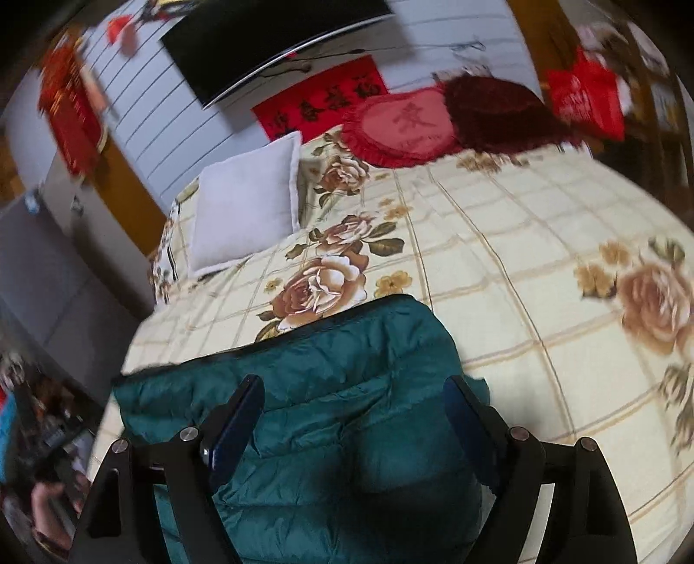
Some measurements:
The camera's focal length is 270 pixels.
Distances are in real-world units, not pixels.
How much is the distance from the point at <315, 402> to the point at <389, 257>? Tell me briefly.
Answer: Straight line: 251mm.
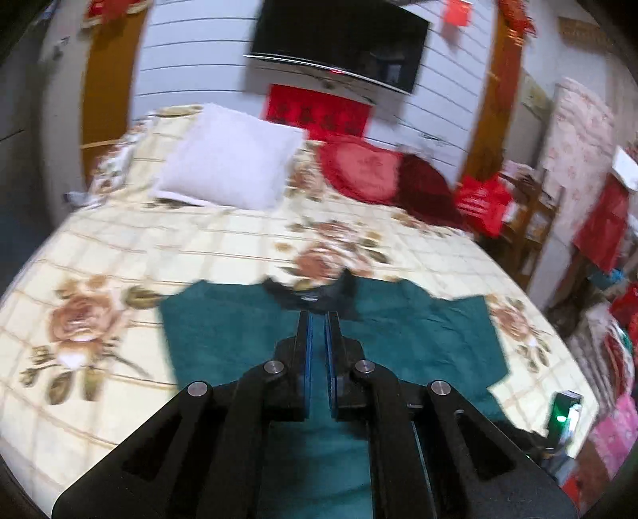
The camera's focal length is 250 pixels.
How much is the distance from the point at <367, 103> to the point at <441, 137>? Tell me briefly.
Answer: Straight line: 477mm.
